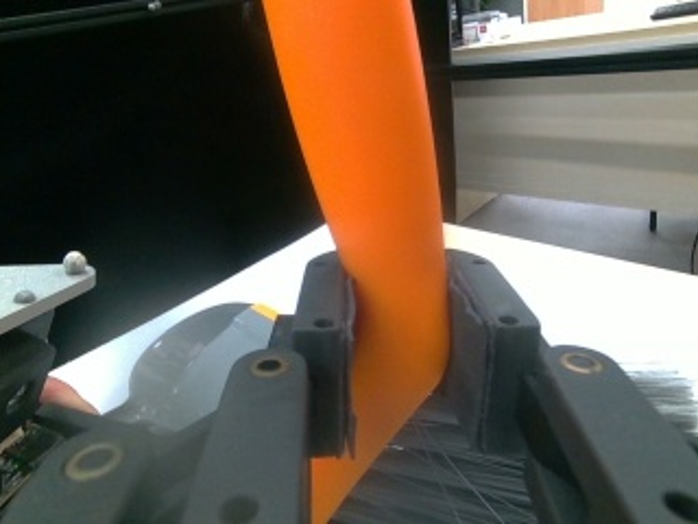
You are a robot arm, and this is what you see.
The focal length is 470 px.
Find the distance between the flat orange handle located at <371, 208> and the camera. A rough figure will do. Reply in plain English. I'd say 9 cm.
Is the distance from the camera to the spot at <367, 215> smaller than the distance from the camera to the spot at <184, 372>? yes
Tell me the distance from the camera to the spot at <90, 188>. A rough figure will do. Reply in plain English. Approximately 113 cm.
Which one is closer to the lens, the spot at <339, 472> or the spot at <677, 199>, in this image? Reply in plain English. Pretty sure it's the spot at <339, 472>.
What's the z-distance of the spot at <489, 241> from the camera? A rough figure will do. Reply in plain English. It's about 54 cm away.
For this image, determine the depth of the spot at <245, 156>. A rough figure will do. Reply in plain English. The spot at <245, 156> sits about 142 cm away.
